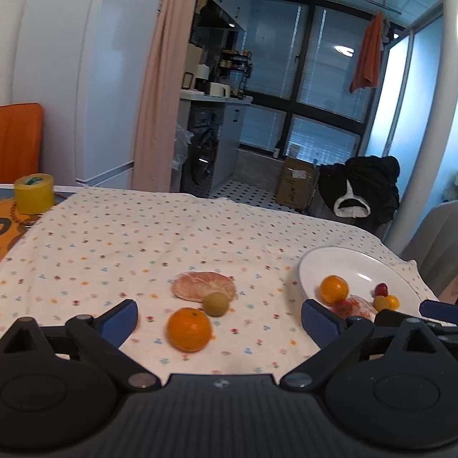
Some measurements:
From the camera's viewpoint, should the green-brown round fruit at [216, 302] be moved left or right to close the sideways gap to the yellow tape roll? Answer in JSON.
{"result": "left"}
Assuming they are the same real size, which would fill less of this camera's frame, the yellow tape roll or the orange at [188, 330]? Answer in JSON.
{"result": "the yellow tape roll"}
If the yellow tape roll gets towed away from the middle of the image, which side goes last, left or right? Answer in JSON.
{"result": "right"}
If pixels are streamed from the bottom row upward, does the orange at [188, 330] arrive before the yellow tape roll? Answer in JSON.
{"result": "yes"}
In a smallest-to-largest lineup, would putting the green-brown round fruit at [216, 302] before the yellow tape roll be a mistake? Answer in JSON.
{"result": "no"}
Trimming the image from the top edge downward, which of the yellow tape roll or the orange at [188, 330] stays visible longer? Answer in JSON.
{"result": "the orange"}
